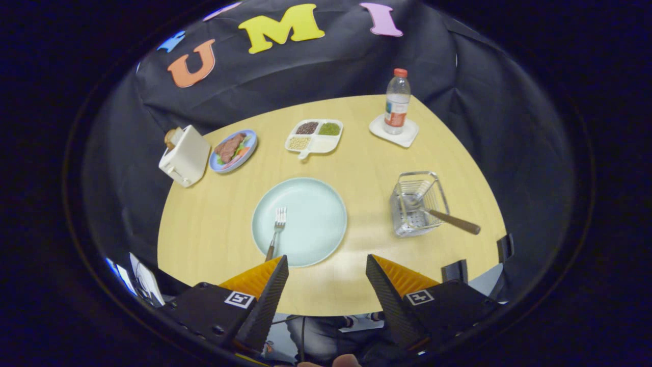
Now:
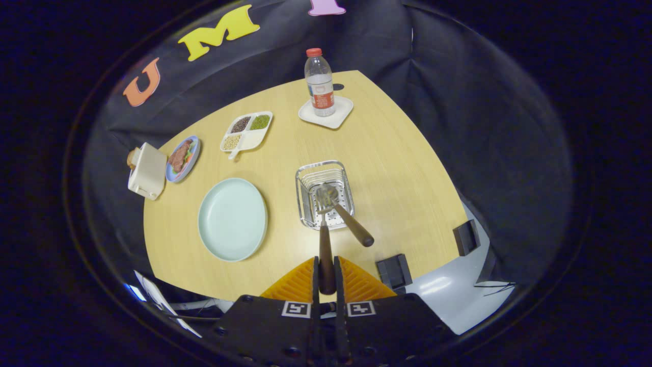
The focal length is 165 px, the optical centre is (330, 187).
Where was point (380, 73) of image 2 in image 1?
[427, 99]
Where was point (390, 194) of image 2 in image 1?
[454, 208]
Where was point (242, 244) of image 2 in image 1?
[308, 248]
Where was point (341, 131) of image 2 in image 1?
[410, 150]
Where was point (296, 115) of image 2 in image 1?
[367, 128]
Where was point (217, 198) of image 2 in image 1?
[280, 196]
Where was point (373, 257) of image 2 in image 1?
[440, 263]
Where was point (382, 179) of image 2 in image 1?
[448, 195]
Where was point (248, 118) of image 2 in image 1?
[316, 123]
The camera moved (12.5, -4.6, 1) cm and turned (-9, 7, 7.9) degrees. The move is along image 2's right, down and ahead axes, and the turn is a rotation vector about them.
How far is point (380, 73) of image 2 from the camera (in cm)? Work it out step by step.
Same point in image 1: (427, 99)
Lens distortion: too large to triangulate
Estimated depth ≈ 64.4 cm
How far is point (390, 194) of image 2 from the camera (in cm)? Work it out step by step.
Same point in image 1: (454, 208)
Lens distortion: too large to triangulate
Estimated depth ≈ 31.9 cm
